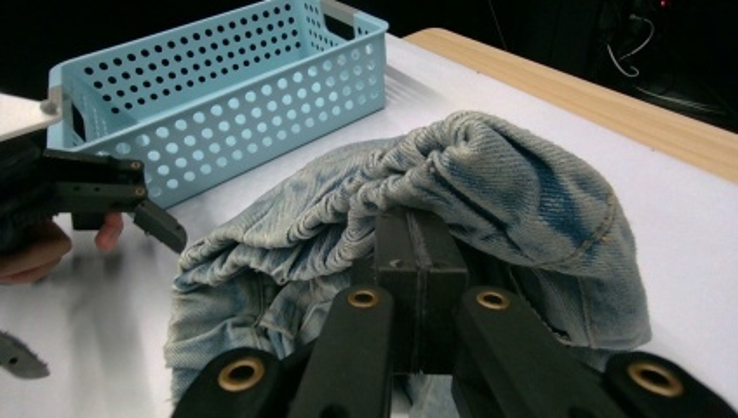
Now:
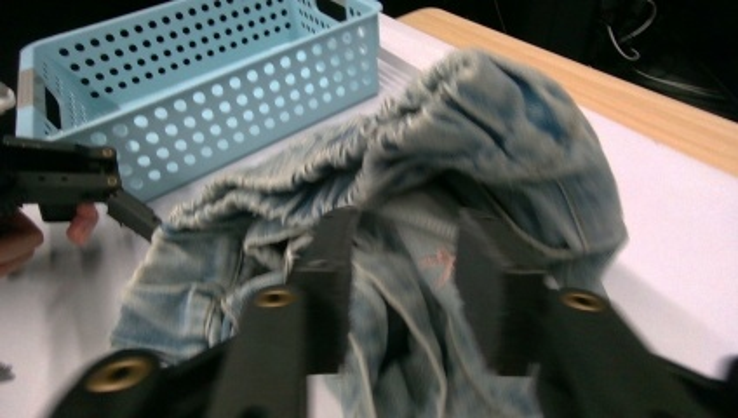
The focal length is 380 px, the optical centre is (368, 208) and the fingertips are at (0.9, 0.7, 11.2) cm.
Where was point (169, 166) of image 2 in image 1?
[187, 175]
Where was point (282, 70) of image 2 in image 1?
[294, 85]
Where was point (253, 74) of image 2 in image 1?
[267, 88]
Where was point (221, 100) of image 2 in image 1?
[237, 112]
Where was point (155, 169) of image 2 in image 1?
[173, 178]
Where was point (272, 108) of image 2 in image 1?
[284, 121]
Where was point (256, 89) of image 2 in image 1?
[270, 102]
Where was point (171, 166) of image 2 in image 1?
[188, 175]
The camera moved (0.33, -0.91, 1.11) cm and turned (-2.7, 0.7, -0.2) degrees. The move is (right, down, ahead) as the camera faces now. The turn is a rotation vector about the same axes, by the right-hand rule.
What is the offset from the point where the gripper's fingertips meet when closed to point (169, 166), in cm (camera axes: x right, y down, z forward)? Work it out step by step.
In image 1: (187, 175)
Lens distortion: small, but the point shifts too little to triangulate reliably
Estimated depth ~ 30.9 cm
Right of the camera = (x - centre x) * depth / focal length = (169 - 368) * 30.9 / 380 = -16.2 cm
Down from the camera = (y - centre y) * depth / focal length = (166 - 208) * 30.9 / 380 = -3.4 cm
From the fingertips = (right, down, depth) - fingertips = (-16.2, -3.4, 30.9) - (0.9, 0.7, 11.2) = (-17.1, -4.1, 19.7) cm
Would closing now pinch that exact spot? no
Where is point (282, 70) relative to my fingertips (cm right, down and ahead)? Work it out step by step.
In image 1: (294, 85)
Lens distortion: small
Corrected for the turn = (294, 85) rotated by (2.7, -0.7, 0.2) degrees = (288, 64)
Shift in x = 288 - 282 = 6 px, too small to triangulate
Estimated depth ~ 31.4 cm
Right of the camera = (x - centre x) * depth / focal length = (282 - 368) * 31.4 / 380 = -7.1 cm
Down from the camera = (y - centre y) * depth / focal length = (70 - 208) * 31.4 / 380 = -11.4 cm
From the fingertips = (right, down, depth) - fingertips = (-7.1, -11.4, 31.4) - (0.9, 0.7, 11.2) = (-8.0, -12.1, 20.2) cm
Would closing now pinch that exact spot? no
